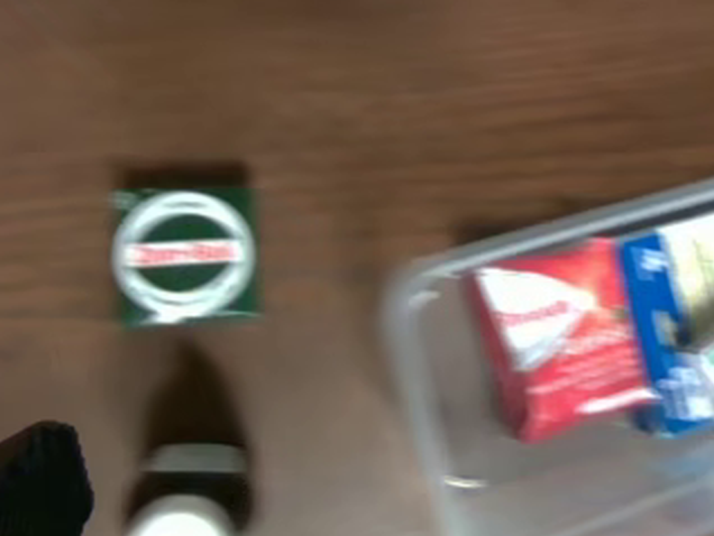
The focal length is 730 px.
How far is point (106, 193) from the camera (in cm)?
35.0
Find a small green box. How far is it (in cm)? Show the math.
Pixel: (187, 243)
Opposite edges: (112, 258), (256, 253)
Apparent size = sqrt((256 - 112)**2 + (258 - 253)**2) = 144 px
Actual size ~ 6.2 cm
Distance from the camera = focal length * actual size / apparent size = 730 * 6.2 / 144 = 31.4 cm
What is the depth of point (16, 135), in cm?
34.5
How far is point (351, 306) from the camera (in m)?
0.367
